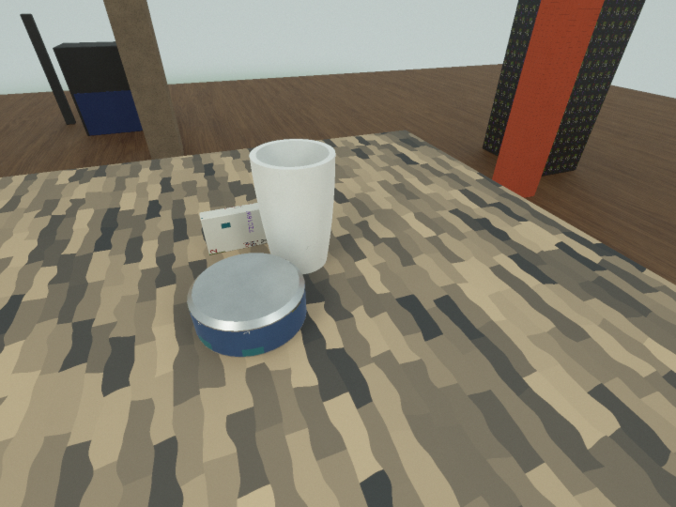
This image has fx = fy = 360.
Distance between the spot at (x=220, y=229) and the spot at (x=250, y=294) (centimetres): 11.1 cm
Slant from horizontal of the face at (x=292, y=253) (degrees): 83 degrees
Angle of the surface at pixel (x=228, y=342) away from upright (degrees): 0 degrees
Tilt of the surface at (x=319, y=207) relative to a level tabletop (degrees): 86 degrees
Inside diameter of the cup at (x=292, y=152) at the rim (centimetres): 5.9 cm
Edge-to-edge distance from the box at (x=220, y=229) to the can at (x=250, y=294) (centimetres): 5.5 cm
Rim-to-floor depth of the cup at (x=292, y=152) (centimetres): 10.1 cm
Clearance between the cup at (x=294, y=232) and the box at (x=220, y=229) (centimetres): 1.1 cm
